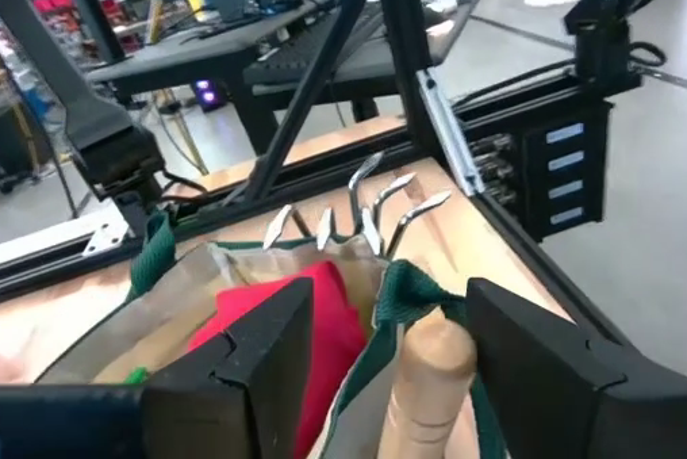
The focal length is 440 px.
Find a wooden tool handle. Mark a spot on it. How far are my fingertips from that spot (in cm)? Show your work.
Where the fingertips would meet: at (392, 296), depth ≈ 11.0 cm
Wooden tool handle: at (436, 371), depth ≈ 9.6 cm
Forward = object depth − fingertip depth = 9.6 − 11.0 = -1.4 cm
Right of the fingertips ≈ 0.8 cm
Down from the fingertips ≈ 1.4 cm
Distance = √(forward² + right² + down²) = √((-1.4)² + 0.8² + 1.4²) = 2.1 cm
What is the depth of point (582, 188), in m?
0.593
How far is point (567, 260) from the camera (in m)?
1.419
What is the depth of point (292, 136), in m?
0.505
